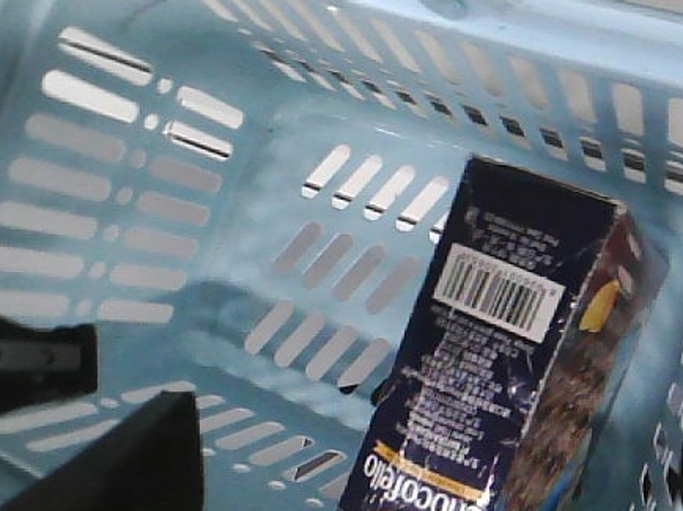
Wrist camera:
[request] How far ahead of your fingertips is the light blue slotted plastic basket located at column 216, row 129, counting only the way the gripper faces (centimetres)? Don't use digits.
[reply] twenty-seven centimetres
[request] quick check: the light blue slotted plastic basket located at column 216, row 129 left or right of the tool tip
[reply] left
